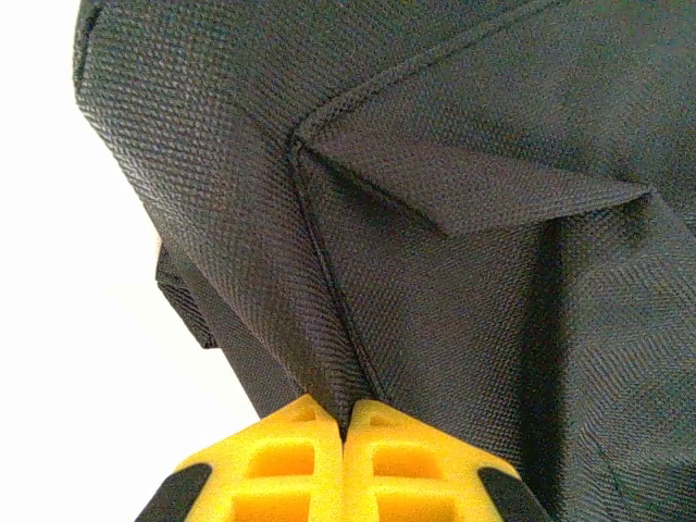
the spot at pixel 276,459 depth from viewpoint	7 centimetres
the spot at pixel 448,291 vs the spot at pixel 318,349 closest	the spot at pixel 318,349
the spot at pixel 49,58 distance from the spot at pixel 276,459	15 centimetres
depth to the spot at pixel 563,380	11 centimetres
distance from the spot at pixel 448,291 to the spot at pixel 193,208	7 centimetres
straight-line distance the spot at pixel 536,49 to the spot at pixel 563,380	9 centimetres
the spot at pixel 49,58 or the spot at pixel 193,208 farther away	the spot at pixel 49,58
